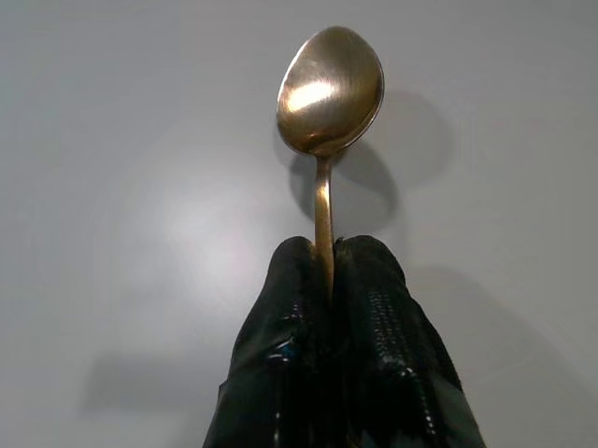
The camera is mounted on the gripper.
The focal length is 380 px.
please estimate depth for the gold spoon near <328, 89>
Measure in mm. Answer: around 119 mm
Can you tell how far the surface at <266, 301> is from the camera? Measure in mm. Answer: around 72 mm
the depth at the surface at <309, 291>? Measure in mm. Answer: around 74 mm
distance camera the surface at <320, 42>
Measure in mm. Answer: around 121 mm
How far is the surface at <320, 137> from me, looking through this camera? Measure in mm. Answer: around 119 mm
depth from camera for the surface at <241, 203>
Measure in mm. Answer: around 130 mm
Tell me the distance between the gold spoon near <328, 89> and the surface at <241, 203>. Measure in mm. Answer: around 47 mm
